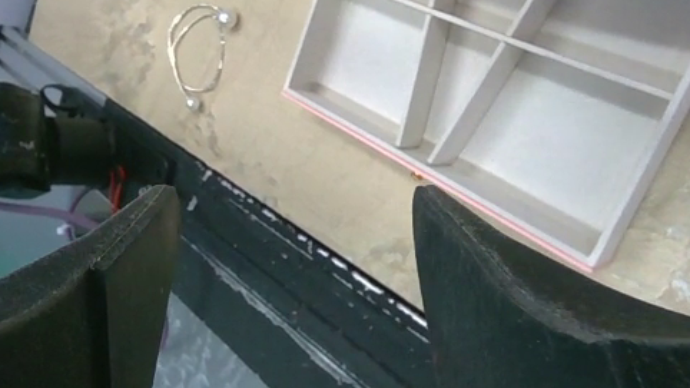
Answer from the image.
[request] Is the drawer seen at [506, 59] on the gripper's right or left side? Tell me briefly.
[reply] Relative to the end effector, the drawer seen at [506, 59] falls on the right.
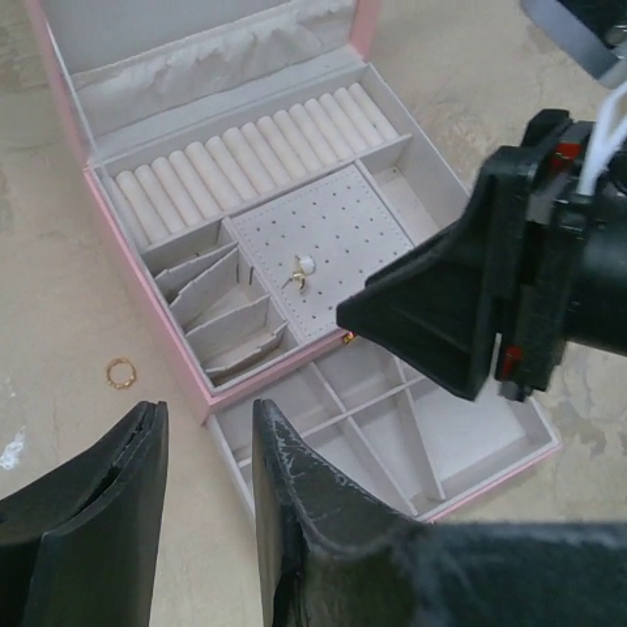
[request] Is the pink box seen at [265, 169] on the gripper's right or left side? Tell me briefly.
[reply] Relative to the end effector, the pink box seen at [265, 169] falls on the right.
